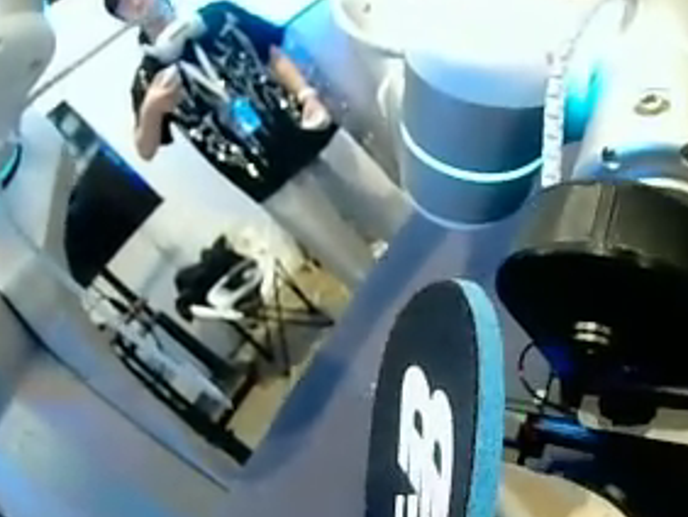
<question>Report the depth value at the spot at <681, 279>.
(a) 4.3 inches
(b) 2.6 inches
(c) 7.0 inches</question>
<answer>a</answer>
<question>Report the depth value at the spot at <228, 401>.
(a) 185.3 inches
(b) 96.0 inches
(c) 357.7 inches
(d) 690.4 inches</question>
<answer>b</answer>
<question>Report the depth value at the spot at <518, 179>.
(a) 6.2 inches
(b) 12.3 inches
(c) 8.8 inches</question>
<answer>b</answer>
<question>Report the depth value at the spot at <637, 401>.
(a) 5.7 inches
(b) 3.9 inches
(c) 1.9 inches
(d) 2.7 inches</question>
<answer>a</answer>
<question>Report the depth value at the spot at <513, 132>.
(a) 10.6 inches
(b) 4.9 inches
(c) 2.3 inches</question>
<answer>a</answer>
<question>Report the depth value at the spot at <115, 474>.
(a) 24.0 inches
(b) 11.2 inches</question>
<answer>a</answer>
